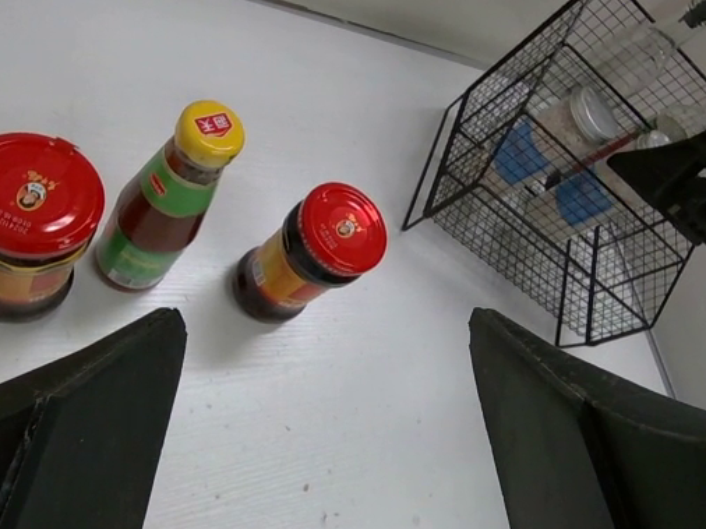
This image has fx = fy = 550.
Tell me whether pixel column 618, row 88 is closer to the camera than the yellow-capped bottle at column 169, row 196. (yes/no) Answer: no
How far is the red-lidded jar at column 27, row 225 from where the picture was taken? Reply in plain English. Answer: The red-lidded jar at column 27, row 225 sits about 257 millimeters away.
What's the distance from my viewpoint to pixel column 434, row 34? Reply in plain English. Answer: That's 742 millimeters.
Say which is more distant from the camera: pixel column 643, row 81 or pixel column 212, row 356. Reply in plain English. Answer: The farther one is pixel column 643, row 81.
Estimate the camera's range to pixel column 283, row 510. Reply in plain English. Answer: Close to 403 millimeters.
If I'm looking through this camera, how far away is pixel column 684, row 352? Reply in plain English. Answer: 797 millimeters from the camera.
